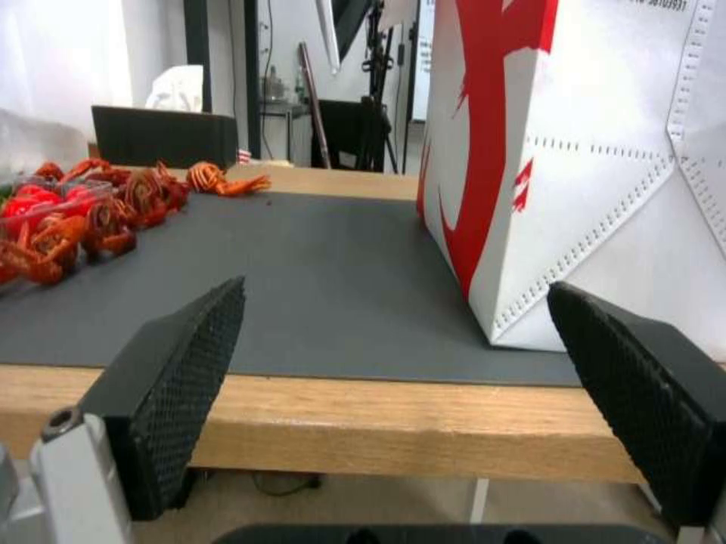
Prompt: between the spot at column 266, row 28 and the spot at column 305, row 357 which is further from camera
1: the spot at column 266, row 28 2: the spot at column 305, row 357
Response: 1: the spot at column 266, row 28

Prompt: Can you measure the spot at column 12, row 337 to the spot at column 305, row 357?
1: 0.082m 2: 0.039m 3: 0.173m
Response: 3: 0.173m

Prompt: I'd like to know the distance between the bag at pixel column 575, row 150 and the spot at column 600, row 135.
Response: 0.014m.

